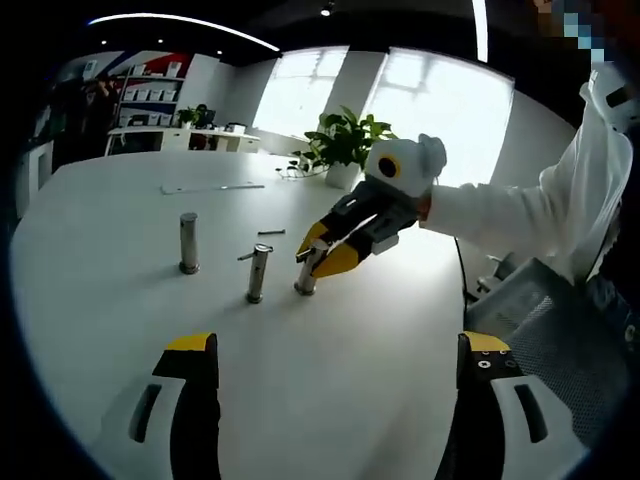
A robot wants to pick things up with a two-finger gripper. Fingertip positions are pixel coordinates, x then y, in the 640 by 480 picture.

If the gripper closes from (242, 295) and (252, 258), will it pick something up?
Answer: Yes

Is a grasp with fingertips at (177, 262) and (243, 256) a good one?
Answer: No

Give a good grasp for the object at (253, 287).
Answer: [[244, 267], [265, 284]]

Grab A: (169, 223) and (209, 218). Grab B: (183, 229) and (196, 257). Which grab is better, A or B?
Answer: B

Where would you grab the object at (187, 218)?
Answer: [[170, 243], [206, 242]]

